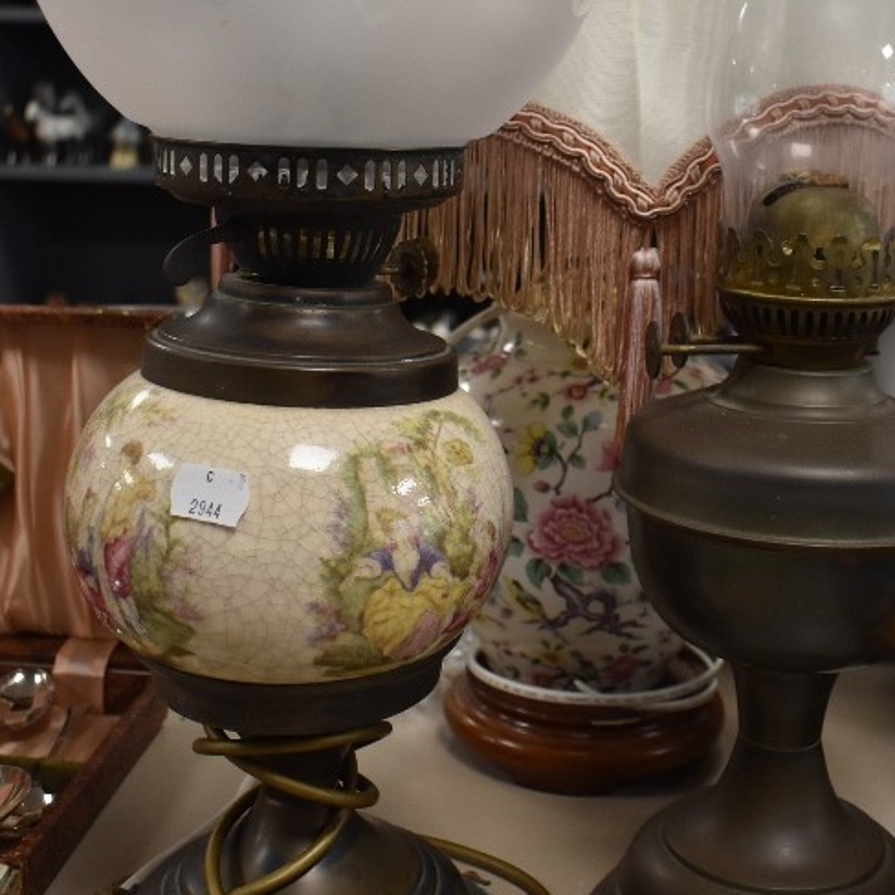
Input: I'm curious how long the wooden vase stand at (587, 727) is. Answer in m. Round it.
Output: 0.15 metres
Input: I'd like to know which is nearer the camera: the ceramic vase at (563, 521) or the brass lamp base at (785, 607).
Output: The brass lamp base
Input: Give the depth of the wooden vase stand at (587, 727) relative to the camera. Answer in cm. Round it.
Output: 112 centimetres
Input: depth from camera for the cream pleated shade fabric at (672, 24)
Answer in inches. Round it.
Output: 41 inches
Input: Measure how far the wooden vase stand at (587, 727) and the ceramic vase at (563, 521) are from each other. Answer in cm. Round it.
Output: 12 centimetres
